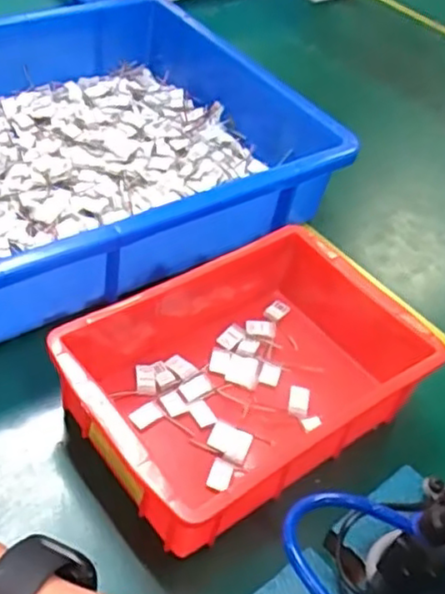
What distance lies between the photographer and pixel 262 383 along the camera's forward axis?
42.7 centimetres

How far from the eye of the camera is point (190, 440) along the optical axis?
388 mm

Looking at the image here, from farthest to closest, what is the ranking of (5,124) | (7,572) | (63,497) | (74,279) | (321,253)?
(5,124) → (321,253) → (74,279) → (63,497) → (7,572)

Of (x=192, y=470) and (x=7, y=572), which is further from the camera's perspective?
(x=192, y=470)

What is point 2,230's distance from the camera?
47.5 centimetres

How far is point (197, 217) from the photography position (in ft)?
1.430

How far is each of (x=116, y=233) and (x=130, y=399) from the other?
0.101 metres

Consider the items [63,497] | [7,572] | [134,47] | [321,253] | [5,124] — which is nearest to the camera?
[7,572]

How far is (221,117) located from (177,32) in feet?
0.341

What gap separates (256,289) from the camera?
0.468m

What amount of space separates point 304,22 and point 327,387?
0.578 metres

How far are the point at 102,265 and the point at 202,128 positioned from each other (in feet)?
0.776

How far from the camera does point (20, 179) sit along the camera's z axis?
0.515 meters

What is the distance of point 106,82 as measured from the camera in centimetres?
62.9

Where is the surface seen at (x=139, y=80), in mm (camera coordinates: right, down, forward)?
(-82, -214, 658)

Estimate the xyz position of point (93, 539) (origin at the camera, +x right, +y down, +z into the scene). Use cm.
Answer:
(-6.9, 13.0, 35.0)

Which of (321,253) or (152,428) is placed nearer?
(152,428)

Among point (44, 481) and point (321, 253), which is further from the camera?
point (321, 253)

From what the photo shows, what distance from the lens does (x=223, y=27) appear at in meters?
0.823

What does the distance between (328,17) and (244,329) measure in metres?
0.577

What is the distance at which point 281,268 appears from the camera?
46.4cm

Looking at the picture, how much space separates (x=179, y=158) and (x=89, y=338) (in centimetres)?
21.3

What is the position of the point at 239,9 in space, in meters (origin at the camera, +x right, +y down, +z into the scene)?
(0.020, -0.358, 0.843)
